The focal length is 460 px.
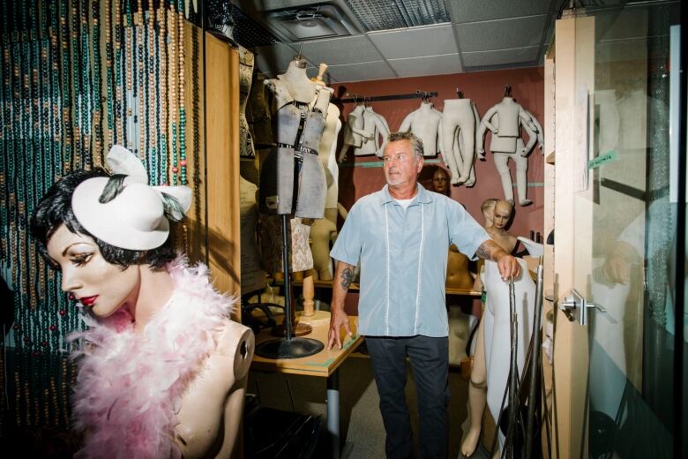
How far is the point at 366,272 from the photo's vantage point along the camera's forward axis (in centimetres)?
241

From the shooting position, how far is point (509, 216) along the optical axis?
395cm

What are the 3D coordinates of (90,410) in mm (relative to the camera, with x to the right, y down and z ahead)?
(-638, 456, 1146)

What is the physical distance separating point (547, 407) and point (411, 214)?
1128mm

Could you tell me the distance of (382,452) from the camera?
2904 millimetres

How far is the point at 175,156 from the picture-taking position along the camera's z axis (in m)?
1.33

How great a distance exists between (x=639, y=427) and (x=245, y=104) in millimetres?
2041

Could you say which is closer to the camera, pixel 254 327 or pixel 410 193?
pixel 410 193

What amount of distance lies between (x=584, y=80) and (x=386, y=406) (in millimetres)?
1776

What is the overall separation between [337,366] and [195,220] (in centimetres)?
117

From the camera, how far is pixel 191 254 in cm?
142

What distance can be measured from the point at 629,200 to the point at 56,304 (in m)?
1.73

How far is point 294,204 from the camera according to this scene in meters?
2.59

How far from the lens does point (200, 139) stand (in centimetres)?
146

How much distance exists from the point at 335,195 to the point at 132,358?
9.24ft

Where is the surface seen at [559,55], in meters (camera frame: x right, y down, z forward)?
(0.95, -0.76, 2.00)

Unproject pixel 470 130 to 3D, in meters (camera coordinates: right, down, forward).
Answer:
(1.22, -0.96, 4.40)

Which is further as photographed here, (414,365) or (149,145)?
(414,365)

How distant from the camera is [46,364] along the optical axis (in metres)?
1.41

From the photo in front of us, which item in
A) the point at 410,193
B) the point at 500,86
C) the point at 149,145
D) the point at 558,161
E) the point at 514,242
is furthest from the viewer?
the point at 500,86

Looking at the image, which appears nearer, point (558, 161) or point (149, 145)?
point (149, 145)

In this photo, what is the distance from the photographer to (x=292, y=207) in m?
2.58

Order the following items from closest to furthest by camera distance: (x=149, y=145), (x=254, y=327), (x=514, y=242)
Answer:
(x=149, y=145) → (x=254, y=327) → (x=514, y=242)
